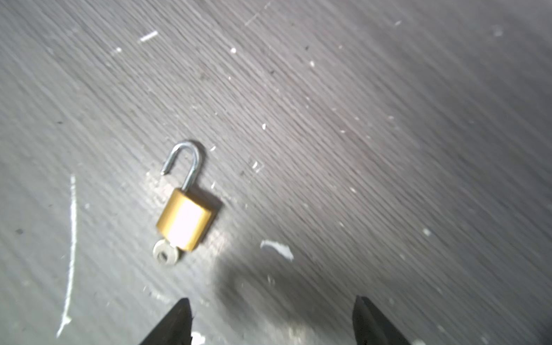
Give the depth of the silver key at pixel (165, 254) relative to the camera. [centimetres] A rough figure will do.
Estimated at 11 cm.
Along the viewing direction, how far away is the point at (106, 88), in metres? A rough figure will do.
About 0.12 m.
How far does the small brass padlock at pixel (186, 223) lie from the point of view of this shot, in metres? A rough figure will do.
About 0.11 m from the camera.
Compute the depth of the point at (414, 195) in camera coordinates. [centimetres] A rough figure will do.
10 cm from the camera.
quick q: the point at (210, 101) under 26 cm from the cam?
Yes
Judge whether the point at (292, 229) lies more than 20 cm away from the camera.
No
